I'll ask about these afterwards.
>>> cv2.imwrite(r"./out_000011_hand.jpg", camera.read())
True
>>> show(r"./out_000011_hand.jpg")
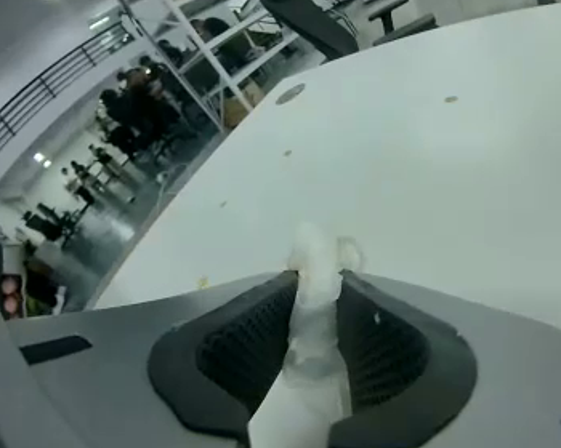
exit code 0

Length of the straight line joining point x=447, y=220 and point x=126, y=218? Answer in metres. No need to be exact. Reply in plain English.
About 3.0 metres, straight-line.
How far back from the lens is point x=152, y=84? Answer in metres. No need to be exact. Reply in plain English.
2.7 metres, roughly.
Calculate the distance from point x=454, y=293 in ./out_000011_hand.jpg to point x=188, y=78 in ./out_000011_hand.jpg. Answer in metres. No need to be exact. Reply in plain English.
Straight line: 2.7 metres.
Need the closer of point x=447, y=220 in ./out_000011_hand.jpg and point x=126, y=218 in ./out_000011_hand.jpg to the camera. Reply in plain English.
It looks like point x=447, y=220 in ./out_000011_hand.jpg is nearer.
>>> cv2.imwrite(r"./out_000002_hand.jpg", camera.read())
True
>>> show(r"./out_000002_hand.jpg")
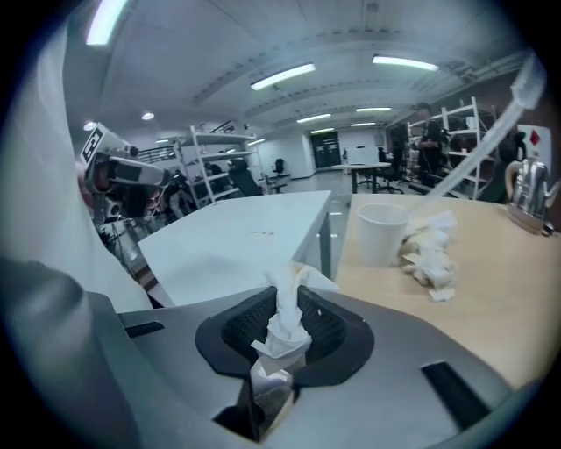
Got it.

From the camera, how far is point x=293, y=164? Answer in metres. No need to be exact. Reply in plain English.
Depth: 6.3 metres.
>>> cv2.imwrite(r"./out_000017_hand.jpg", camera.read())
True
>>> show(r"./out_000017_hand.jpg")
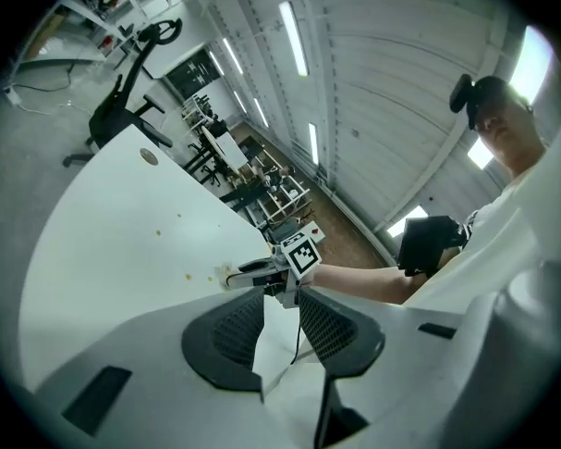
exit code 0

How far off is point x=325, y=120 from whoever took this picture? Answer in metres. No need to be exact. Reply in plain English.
Roughly 2.3 metres from the viewpoint.
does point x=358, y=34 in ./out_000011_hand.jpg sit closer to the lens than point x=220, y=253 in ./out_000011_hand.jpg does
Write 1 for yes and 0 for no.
0
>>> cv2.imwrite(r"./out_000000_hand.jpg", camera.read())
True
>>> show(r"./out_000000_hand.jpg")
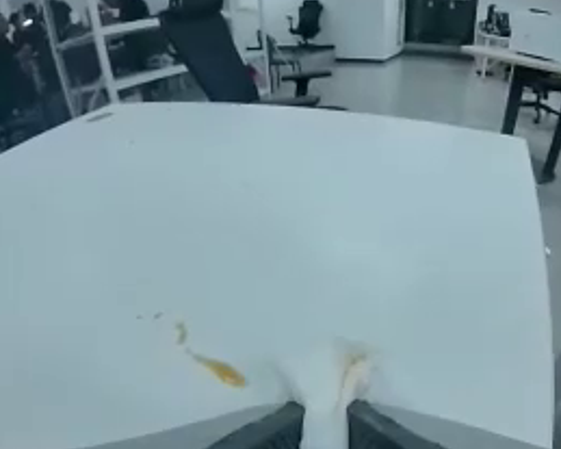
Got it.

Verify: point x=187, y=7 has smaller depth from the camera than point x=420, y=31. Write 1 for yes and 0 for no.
1
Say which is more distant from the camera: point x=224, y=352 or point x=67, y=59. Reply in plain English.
That would be point x=67, y=59.
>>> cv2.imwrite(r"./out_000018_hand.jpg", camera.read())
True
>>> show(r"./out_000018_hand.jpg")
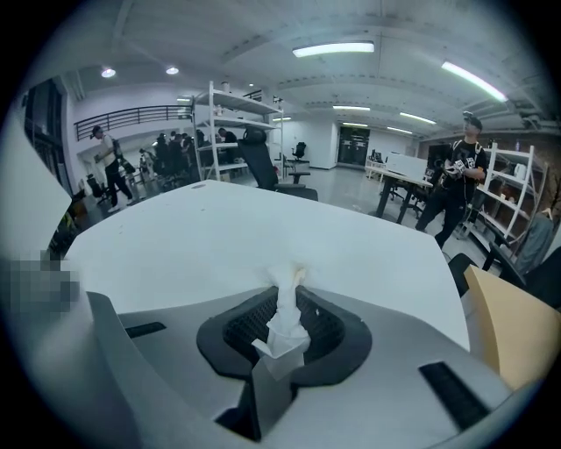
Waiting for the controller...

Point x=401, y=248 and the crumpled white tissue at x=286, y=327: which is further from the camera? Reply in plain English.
I'd go with point x=401, y=248.
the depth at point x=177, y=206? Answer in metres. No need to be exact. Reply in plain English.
I'd estimate 0.3 metres.
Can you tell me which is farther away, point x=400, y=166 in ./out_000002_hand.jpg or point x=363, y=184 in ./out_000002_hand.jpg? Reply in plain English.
Point x=363, y=184 in ./out_000002_hand.jpg is farther.
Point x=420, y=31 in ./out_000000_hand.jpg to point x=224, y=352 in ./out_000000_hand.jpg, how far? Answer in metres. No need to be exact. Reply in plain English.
Approximately 7.5 metres.
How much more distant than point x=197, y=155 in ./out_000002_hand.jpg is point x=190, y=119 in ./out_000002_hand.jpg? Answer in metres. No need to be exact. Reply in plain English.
Roughly 0.7 metres farther from the camera.
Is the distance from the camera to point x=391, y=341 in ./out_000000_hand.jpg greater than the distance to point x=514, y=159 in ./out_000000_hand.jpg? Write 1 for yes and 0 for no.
0
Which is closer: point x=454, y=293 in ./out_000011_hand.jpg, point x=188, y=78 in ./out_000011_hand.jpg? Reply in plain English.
I'd say point x=454, y=293 in ./out_000011_hand.jpg.
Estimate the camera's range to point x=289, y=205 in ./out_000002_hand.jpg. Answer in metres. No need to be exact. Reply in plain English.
0.5 metres.
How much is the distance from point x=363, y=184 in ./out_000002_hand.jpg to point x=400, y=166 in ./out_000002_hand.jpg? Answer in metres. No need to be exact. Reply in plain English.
Around 1.5 metres.
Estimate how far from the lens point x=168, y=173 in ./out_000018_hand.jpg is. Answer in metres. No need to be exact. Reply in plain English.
2.4 metres.
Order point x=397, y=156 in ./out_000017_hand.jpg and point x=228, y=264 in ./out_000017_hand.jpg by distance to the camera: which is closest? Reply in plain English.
Point x=228, y=264 in ./out_000017_hand.jpg, I think.
